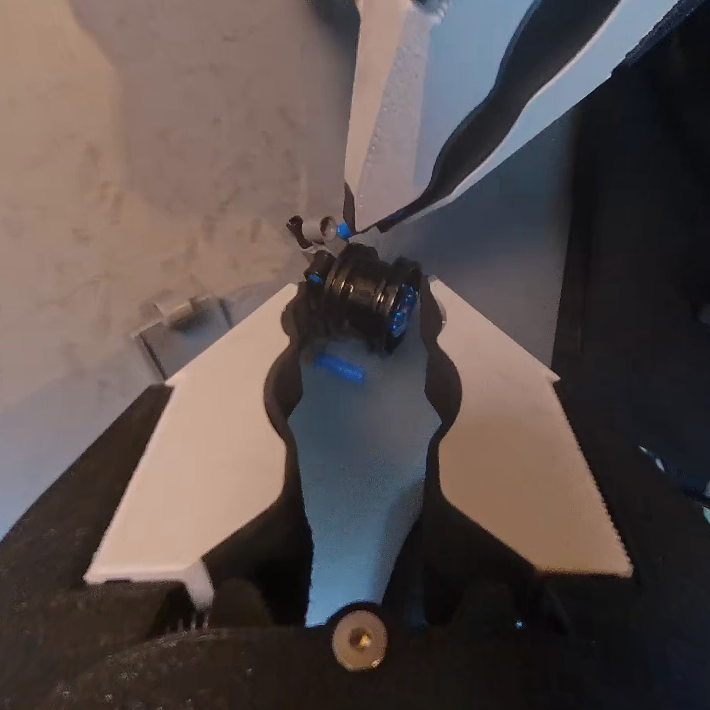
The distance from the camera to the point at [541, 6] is 0.090 m.
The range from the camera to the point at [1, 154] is 0.099 m.
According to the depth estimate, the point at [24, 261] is 0.108 m from the camera.
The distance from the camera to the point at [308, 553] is 0.197 m.
